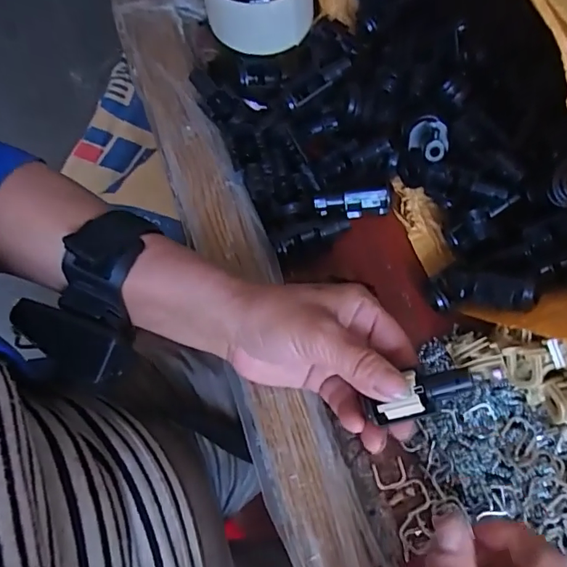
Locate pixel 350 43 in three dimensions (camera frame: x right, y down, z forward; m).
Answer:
(0.052, -0.181, 0.370)

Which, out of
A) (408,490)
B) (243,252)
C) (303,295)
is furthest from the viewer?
(243,252)

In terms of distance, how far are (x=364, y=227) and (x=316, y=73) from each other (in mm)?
112

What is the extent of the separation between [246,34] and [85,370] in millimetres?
262

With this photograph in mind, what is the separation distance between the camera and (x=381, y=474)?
278mm

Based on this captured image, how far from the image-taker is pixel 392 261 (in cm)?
32.6

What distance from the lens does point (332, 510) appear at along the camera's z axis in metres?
0.261

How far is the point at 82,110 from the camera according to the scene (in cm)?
141.4

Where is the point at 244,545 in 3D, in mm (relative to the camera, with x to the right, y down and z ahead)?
(-33, 238, 430)

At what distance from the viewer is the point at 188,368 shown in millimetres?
422

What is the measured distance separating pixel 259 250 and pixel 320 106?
113 millimetres

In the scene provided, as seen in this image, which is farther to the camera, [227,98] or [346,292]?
[227,98]

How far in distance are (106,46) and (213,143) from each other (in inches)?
39.95

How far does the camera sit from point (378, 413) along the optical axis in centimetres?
22.9

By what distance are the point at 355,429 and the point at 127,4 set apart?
14.37 inches

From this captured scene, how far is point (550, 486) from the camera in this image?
25.3cm

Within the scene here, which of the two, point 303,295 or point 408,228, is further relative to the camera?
point 408,228

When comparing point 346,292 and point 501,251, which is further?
point 501,251

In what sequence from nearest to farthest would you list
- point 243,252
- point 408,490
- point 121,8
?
point 408,490, point 243,252, point 121,8

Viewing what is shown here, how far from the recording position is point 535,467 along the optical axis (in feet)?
0.845

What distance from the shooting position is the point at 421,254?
0.321m

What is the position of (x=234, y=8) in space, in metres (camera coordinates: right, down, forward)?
(-0.031, -0.183, 0.337)

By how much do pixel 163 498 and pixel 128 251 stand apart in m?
0.146
